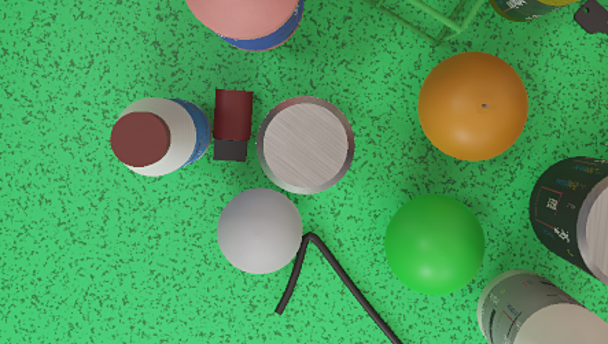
- camera-to-point (556, 266) distance: 0.56 m
- camera-to-point (235, 246) distance: 0.51 m
- camera-to-point (258, 33) distance: 0.43 m
- camera-to-bottle @ (161, 134) distance: 0.43 m
- camera-to-point (202, 178) distance: 0.56 m
- camera-to-point (585, 21) distance: 0.54 m
- nearer item, point (153, 267) vs point (548, 7): point (548, 7)
- direct distance the bottle @ (161, 134)–point (153, 267): 0.16 m
